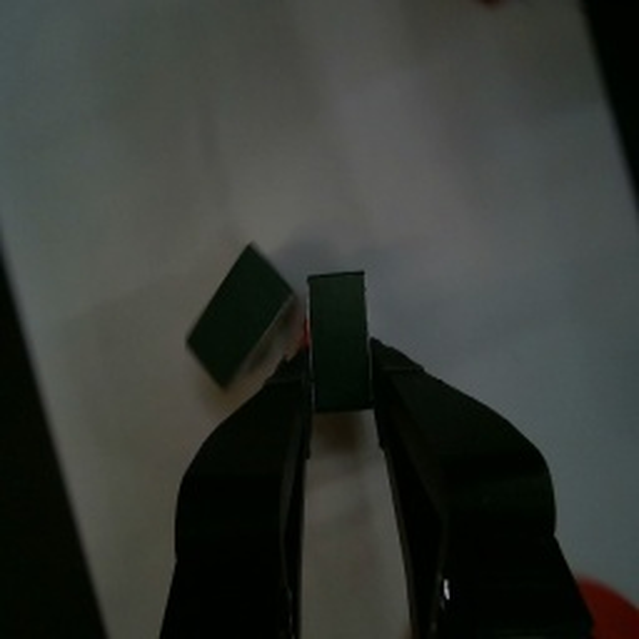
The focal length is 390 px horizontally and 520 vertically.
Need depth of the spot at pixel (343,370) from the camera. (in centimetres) I'd say 12.4 centimetres.
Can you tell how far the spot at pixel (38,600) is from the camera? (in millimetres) Estimated at 176 millimetres.
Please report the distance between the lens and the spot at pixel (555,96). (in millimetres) Roughly 190 millimetres.
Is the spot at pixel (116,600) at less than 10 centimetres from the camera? no
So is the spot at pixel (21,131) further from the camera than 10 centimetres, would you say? yes
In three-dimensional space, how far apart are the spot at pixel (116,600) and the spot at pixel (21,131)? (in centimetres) About 16.8 centimetres apart.
